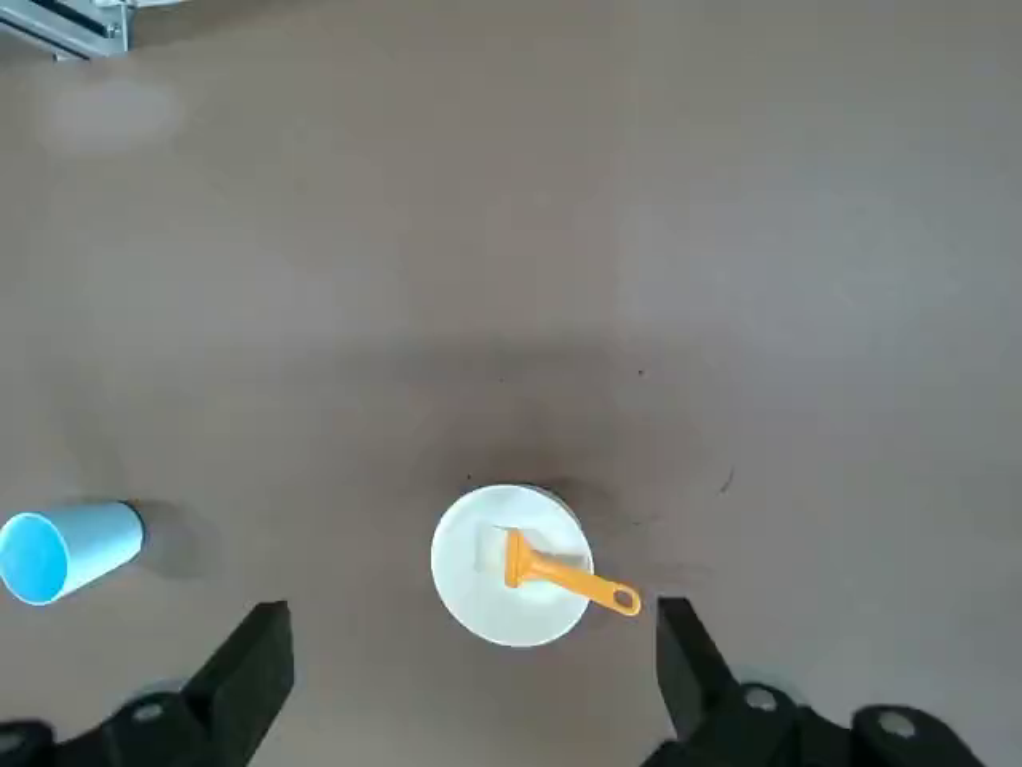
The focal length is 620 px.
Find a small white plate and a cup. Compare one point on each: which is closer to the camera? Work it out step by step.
Small white plate: pixel (534, 614), depth ≈ 45.9 cm
Cup: pixel (55, 550), depth ≈ 53.1 cm
Depths: 45.9 < 53.1
Closer: small white plate
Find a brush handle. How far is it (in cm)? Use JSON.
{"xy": [598, 587], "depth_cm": 41.9}
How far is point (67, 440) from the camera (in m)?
0.581
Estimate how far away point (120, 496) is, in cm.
57.3
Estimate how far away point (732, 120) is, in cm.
41.1
